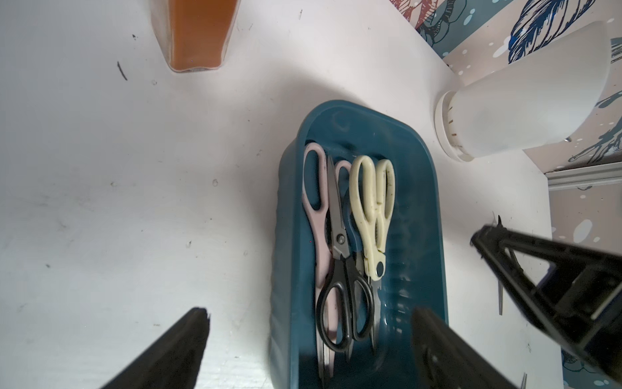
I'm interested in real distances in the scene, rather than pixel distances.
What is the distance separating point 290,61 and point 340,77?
0.069 m

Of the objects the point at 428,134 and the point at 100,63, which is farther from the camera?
the point at 428,134

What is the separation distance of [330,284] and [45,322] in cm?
18.5

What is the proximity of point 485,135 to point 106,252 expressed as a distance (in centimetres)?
43.7

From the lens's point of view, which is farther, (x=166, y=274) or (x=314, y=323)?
(x=314, y=323)

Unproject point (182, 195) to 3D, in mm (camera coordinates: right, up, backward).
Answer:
(-98, -1, -170)

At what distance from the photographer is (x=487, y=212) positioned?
43.3cm

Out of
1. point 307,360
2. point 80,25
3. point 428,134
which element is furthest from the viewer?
point 428,134

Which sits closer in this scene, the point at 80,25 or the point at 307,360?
the point at 80,25

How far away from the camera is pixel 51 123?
0.138 meters

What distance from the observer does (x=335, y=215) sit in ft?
0.731

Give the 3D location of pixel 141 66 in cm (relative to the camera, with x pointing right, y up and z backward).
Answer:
(-12.8, 9.1, -16.6)

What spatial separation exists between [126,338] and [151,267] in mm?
42

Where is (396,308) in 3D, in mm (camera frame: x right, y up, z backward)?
(94, -117, -249)

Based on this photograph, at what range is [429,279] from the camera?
0.740 feet

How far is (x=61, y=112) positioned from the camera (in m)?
0.141

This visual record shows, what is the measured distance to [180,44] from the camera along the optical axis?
0.149 m

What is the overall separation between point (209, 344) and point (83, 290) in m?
0.086

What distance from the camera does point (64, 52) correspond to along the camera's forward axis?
0.475 ft

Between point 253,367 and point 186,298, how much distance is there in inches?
2.99

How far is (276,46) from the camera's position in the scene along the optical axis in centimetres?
23.0

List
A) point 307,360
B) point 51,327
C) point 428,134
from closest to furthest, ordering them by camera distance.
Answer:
point 51,327 < point 307,360 < point 428,134

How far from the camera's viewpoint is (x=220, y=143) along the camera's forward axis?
18.9 centimetres
